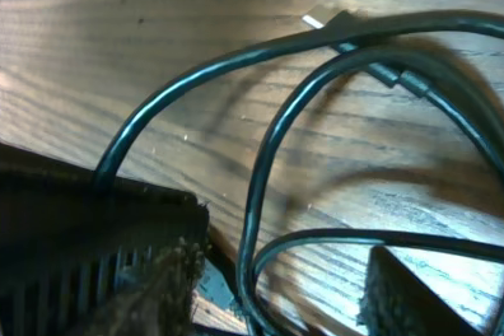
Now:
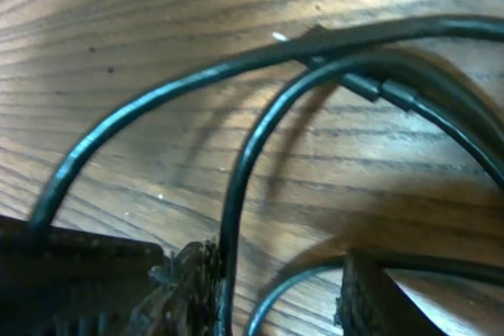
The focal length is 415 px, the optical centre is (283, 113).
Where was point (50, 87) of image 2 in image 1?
[82, 33]
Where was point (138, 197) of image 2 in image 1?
[164, 137]
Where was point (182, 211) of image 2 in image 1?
[205, 152]
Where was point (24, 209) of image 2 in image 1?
[57, 141]
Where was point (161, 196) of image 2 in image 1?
[185, 137]
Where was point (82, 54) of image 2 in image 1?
[113, 4]
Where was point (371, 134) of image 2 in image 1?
[376, 96]
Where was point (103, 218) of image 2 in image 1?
[132, 154]
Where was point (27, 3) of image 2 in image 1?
out of view
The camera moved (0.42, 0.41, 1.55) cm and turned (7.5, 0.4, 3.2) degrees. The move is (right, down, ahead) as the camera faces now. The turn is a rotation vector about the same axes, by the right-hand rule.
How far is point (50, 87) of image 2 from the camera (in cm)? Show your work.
Match in image 1: (82, 33)
Lens distortion: small
With the camera's turn undone = (82, 33) rotated by (-7.5, -0.4, -3.2) degrees = (79, 99)
Shift in x = 79 - 50 = 29 px
Pixels from centre = 79 - 283 = -204 px
Depth = (focal length * move right - pixels from centre * move ahead) / shift = (415 * 0.42 - (-204) * 1.55) / 29 = (174.3 - (-316.2)) / 29 = 490.5 / 29 = 16.9 cm
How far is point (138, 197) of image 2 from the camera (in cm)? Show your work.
Match in image 1: (164, 137)
Lens distortion: small
With the camera's turn undone = (164, 137) rotated by (-7.5, -0.4, -3.2) degrees = (162, 199)
Shift in x = 162 - 138 = 24 px
Pixels from centre = 162 - 283 = -121 px
Depth = (focal length * move right - pixels from centre * move ahead) / shift = (415 * 0.42 - (-121) * 1.55) / 24 = (174.3 - (-187.55)) / 24 = 361.85 / 24 = 15.1 cm
